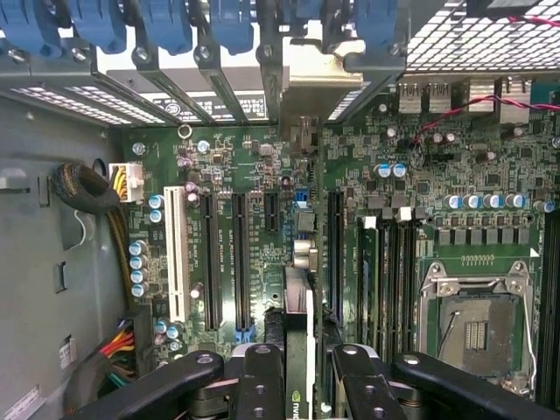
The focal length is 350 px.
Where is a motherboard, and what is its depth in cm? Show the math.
Position in the image: (423, 232)
Endpoints: (129, 215), (544, 251)
Size in the image = sqrt((544 - 129)^2 + (251 - 215)^2) = 417 px
True size: about 27.5 cm
Depth = focal length * true size / size in the image = 350 * 27.5 / 417 = 23.1 cm
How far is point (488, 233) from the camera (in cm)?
22.0
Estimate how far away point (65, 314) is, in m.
0.172
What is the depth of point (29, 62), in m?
0.110
